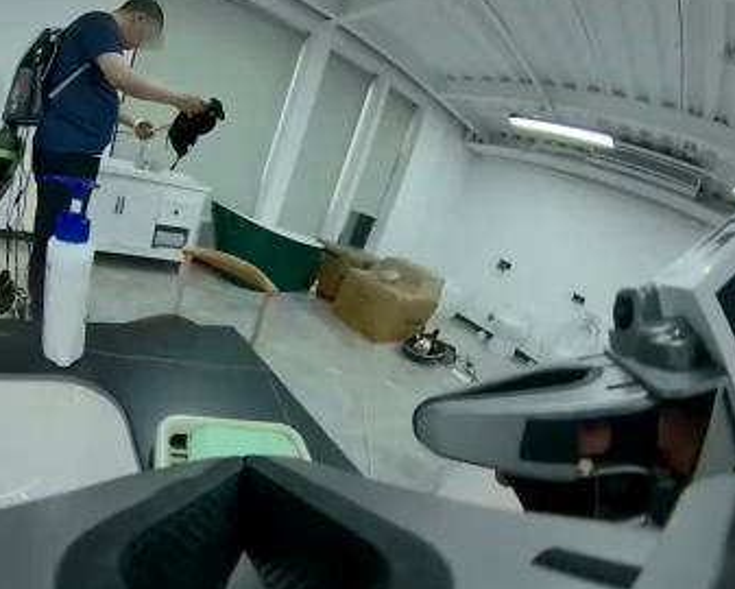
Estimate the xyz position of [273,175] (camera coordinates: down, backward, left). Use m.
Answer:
(-1.093, -2.814, 0.795)

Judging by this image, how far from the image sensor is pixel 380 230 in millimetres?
4057

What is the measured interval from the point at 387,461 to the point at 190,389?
135.3 cm

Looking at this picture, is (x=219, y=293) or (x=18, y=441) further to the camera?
(x=219, y=293)

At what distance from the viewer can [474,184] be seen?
15.313 ft

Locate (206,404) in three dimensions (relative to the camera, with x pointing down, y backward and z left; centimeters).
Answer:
(10.2, -26.1, 13.9)

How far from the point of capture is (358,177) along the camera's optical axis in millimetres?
3435

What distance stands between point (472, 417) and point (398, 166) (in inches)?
160.02

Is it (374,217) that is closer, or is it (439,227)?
(374,217)

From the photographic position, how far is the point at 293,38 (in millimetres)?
2496

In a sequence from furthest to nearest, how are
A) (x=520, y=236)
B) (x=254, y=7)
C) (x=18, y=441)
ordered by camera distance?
(x=520, y=236)
(x=254, y=7)
(x=18, y=441)

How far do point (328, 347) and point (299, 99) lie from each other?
2.16m

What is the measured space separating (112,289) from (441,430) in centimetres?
207.1

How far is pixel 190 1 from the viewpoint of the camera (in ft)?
5.78

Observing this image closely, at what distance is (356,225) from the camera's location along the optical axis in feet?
12.52

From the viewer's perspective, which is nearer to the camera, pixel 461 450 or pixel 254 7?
pixel 461 450

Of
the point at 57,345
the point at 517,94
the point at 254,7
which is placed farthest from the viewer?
the point at 517,94

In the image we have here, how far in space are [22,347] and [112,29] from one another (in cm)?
114.8

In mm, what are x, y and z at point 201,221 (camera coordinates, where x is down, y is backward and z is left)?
(-610, -2368, 1291)

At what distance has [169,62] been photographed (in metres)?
1.86

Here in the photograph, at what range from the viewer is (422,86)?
3.54 metres

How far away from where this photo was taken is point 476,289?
4578 mm

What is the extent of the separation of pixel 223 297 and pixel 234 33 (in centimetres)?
217.9
